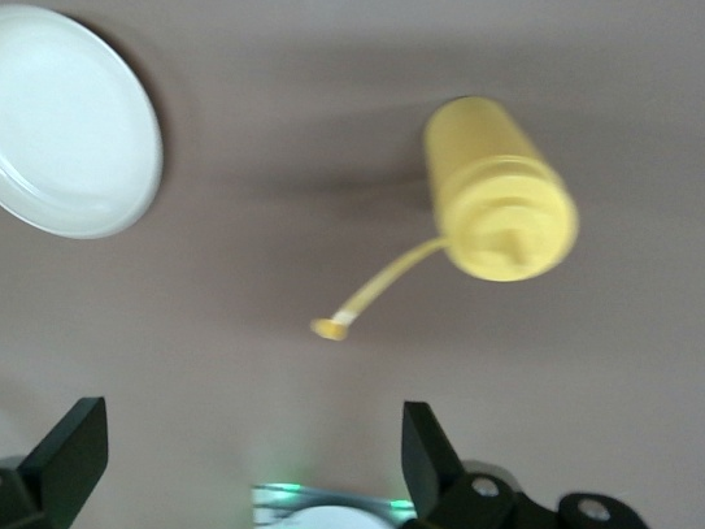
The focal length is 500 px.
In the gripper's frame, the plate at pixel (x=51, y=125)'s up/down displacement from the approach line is 11.8 cm up.
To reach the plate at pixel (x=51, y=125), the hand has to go left.
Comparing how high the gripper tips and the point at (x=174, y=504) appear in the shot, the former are higher.
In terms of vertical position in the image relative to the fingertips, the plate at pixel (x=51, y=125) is further up.
